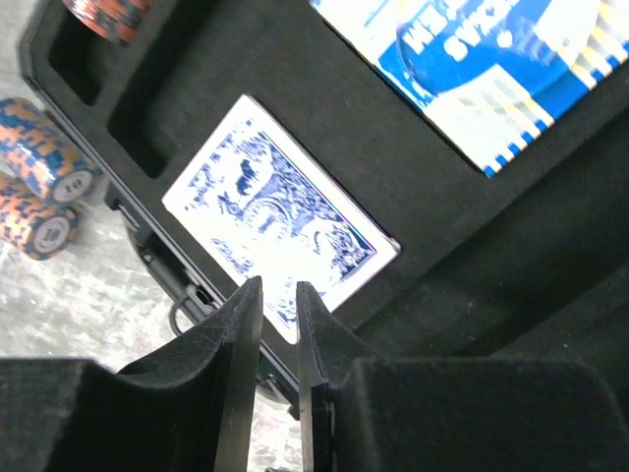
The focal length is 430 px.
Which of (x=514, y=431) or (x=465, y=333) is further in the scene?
(x=465, y=333)

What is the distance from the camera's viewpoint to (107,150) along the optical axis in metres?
0.211

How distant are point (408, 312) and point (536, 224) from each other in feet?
0.215

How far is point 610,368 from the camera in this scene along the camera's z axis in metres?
0.181

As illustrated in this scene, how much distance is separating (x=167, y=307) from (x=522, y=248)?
0.718 feet

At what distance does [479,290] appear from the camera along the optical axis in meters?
0.188

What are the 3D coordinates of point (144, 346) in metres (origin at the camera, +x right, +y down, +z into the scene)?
(-0.122, 0.079, 0.301)

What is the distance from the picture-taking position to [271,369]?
209mm

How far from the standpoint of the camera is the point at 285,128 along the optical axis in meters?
0.175

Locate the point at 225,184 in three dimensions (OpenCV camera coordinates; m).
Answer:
(-0.039, -0.023, 0.185)

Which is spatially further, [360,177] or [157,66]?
[157,66]

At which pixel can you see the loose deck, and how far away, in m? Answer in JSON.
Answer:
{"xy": [276, 216], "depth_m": 0.180}

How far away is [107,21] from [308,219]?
0.126 m

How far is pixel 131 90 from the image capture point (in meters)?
0.204

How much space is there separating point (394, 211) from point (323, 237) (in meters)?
0.030

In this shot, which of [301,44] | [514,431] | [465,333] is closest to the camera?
[514,431]

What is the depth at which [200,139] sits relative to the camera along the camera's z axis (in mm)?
191

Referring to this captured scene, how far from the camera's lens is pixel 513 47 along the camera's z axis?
0.446ft
